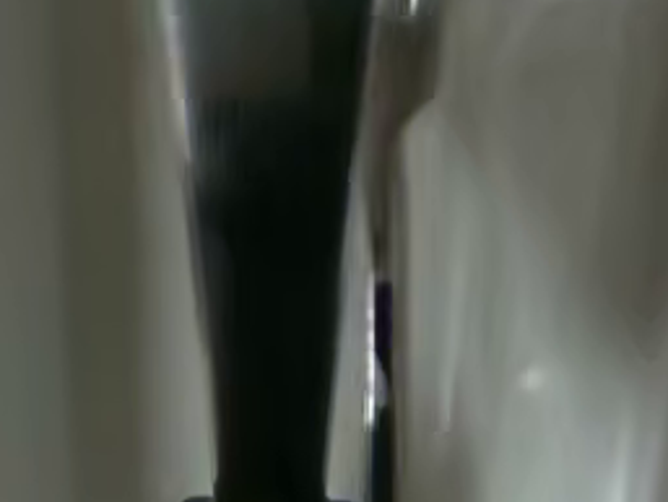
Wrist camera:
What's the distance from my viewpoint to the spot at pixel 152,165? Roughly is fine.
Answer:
15 centimetres.
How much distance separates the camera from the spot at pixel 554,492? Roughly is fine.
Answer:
Around 18 centimetres.
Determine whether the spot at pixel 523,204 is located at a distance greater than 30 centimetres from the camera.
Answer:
Nope
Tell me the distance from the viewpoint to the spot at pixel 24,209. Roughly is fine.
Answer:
It's roughly 15 centimetres from the lens.
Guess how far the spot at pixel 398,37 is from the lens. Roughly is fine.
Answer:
Depth: 15 centimetres.
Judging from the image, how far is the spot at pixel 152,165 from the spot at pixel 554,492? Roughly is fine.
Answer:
About 10 centimetres apart.
